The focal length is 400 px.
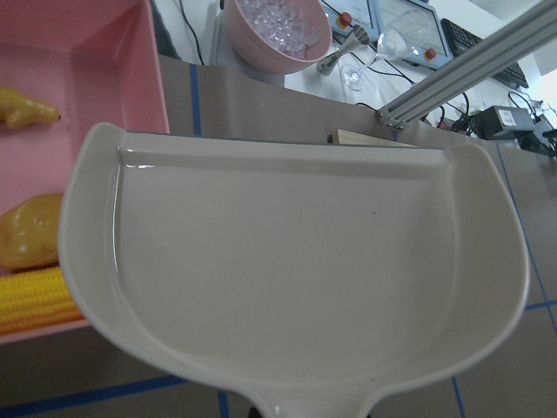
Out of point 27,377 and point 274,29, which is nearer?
point 27,377

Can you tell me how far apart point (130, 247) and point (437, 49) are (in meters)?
1.181

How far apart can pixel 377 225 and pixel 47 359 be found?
32.3 cm

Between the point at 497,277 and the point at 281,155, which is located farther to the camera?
the point at 281,155

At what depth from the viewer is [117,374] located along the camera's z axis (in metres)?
0.396

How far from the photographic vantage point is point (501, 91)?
53.59 inches

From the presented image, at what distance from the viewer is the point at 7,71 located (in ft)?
1.392

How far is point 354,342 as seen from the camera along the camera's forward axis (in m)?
0.217

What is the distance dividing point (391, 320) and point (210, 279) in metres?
0.103

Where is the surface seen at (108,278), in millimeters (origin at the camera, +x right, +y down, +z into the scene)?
(-88, 34, 208)

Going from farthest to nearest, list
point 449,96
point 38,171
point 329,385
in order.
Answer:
point 449,96
point 38,171
point 329,385

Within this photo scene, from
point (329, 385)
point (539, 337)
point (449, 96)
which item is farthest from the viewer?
point (539, 337)

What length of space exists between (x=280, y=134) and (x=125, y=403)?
1.331 feet

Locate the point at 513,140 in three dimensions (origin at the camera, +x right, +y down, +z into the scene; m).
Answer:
(0.713, -0.216, 1.231)

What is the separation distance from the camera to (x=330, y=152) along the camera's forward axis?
0.256m

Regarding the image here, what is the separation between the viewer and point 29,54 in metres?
0.442

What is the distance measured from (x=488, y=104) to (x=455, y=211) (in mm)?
1204

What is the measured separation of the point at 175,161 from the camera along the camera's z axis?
0.246 m

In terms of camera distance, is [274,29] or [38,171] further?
[274,29]

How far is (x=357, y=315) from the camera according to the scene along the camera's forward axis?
0.224m

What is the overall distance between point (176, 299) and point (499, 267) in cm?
17.7

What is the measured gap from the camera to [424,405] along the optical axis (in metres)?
0.602

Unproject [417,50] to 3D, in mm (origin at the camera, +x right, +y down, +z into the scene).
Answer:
(372, -434, 1087)
